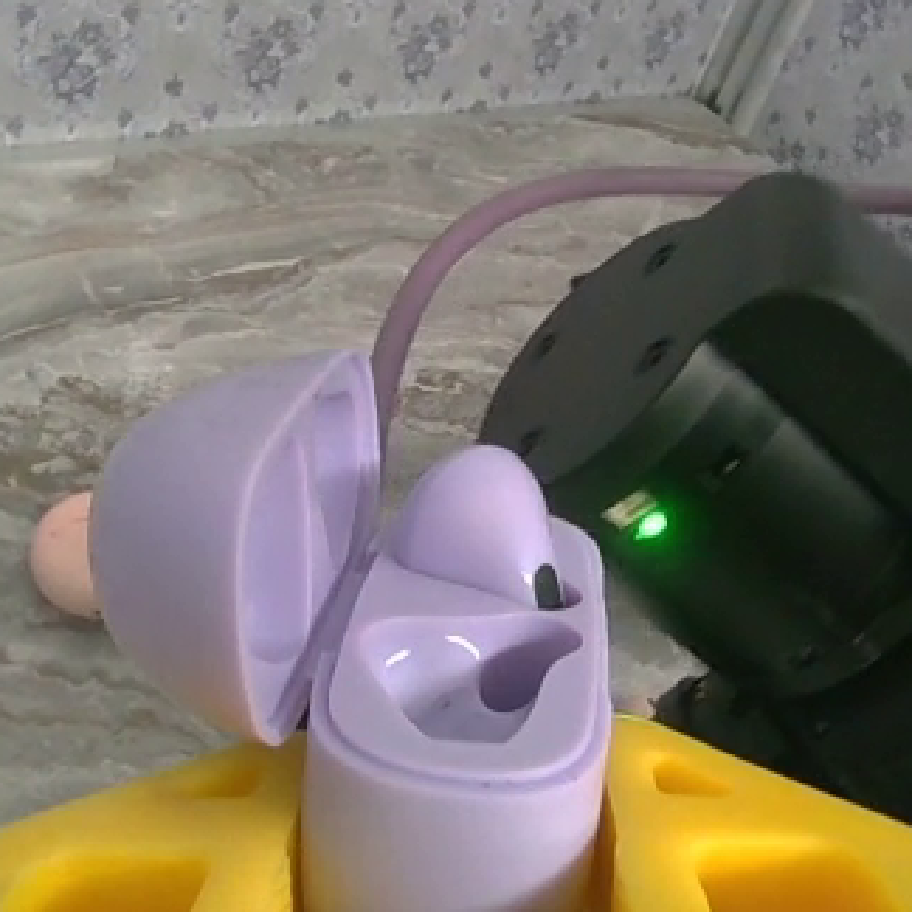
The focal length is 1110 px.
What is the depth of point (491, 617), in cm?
8.4
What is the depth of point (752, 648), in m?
0.174
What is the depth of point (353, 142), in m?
0.675
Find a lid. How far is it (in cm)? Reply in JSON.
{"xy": [235, 499], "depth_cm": 7.0}
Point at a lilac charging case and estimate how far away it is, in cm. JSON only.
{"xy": [448, 693], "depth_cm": 8.2}
